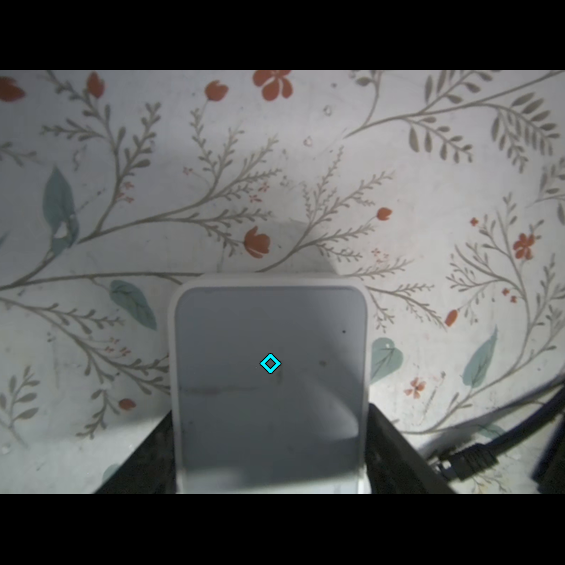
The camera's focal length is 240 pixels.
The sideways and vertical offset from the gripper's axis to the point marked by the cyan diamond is 0 mm to the left and 30 mm up.
